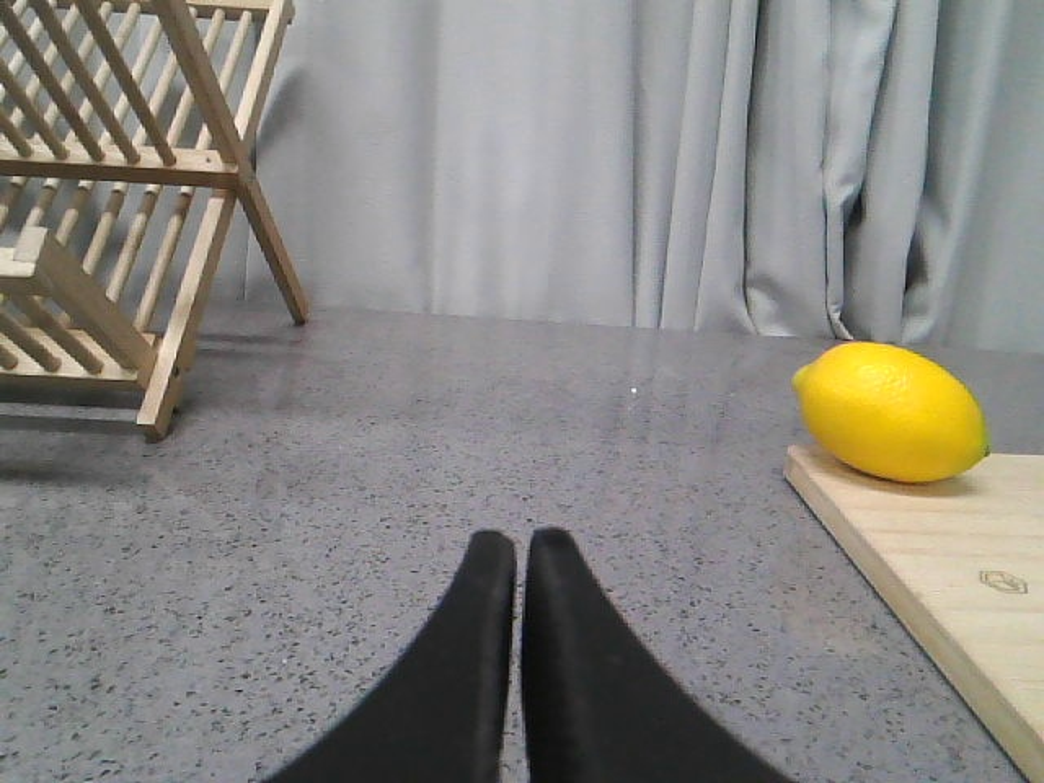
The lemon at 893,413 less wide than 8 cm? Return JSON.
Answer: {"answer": true}
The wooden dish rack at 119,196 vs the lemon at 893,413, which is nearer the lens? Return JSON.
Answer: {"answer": "lemon"}
